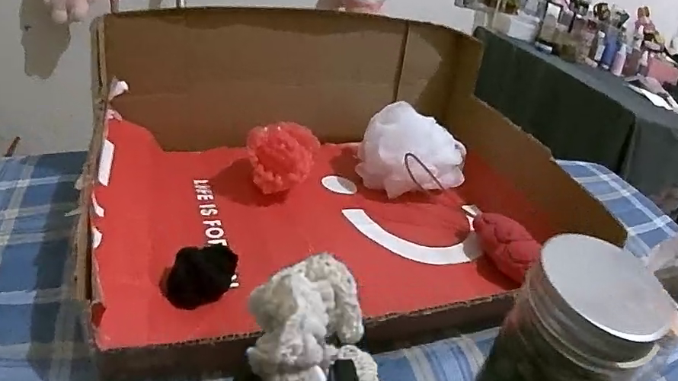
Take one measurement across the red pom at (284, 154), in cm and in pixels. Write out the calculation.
True size ≈ 5.4 cm
Endpoints: (278, 122), (291, 188)
Size in the image = √((291 - 278)² + (188 - 122)²) = 67 px
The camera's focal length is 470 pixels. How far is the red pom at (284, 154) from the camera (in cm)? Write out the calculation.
Distance = focal length · true size / size in the image = 470 · 5.4 / 67 = 37.9 cm
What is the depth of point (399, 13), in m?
1.23
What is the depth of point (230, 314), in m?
0.28
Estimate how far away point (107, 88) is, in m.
0.35
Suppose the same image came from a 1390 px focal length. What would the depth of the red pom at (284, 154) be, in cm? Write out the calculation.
Distance = focal length · true size / size in the image = 1390 · 5.4 / 67 = 112.0 cm
